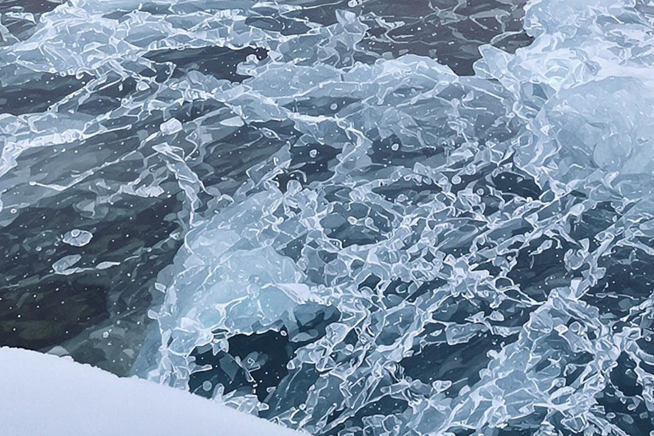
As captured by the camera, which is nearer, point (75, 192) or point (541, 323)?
point (541, 323)

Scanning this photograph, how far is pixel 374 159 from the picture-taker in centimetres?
766

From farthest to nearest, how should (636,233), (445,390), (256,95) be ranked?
(256,95), (636,233), (445,390)

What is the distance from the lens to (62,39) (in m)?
9.22

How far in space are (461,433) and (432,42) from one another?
15.8ft

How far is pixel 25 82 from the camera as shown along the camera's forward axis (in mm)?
8626

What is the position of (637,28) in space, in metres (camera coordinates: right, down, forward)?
(3.13, -1.91, 9.06)

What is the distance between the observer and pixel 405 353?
235 inches

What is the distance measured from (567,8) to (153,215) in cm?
509

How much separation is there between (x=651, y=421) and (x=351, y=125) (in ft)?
12.1

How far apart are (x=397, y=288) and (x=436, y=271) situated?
342 millimetres

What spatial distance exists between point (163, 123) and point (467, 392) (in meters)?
3.90

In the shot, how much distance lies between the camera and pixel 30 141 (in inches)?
310

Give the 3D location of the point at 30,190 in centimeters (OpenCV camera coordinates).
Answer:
(-245, -23, 736)

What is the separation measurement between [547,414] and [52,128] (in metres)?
4.98

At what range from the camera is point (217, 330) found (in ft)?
20.1

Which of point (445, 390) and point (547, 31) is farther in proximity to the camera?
point (547, 31)

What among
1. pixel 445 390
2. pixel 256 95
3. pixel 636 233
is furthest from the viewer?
pixel 256 95

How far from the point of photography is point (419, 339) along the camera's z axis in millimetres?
6059

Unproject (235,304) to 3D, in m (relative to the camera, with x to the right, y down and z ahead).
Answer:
(-0.64, 0.60, 6.31)

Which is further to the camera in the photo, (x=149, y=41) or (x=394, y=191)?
(x=149, y=41)

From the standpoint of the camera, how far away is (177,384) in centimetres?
573

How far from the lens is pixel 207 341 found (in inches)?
238
